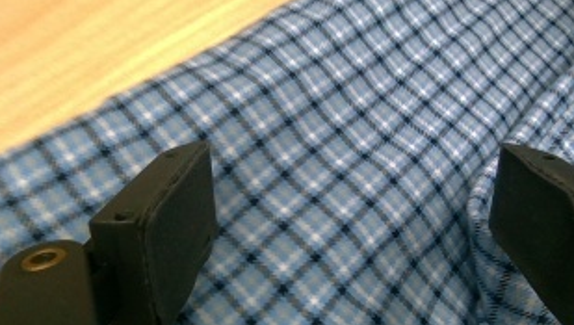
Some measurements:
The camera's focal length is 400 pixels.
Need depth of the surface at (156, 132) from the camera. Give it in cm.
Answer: About 10.8 centimeters.
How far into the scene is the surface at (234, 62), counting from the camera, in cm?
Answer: About 13.0 centimeters.
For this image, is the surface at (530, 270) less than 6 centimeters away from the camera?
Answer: No.
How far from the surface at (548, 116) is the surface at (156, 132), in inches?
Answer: About 4.9 inches.
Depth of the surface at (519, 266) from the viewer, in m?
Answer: About 0.080 meters.
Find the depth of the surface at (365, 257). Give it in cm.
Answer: About 11.5 centimeters.
